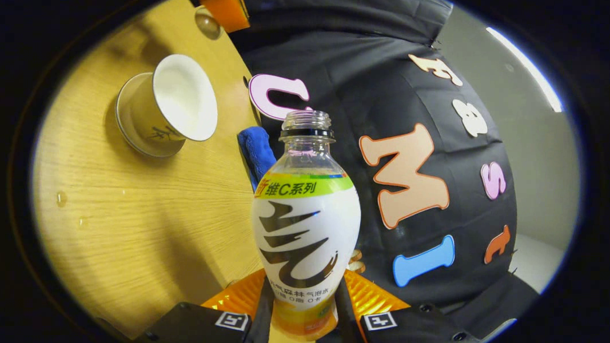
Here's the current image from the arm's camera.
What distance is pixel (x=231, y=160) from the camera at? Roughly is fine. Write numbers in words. Thirty-six centimetres.
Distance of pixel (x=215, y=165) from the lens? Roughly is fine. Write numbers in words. Twenty-eight centimetres.
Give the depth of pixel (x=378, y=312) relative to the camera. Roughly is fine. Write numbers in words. Six centimetres.
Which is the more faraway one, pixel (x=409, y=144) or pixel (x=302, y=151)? Pixel (x=409, y=144).
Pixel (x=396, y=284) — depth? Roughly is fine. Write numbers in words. Fifty centimetres.
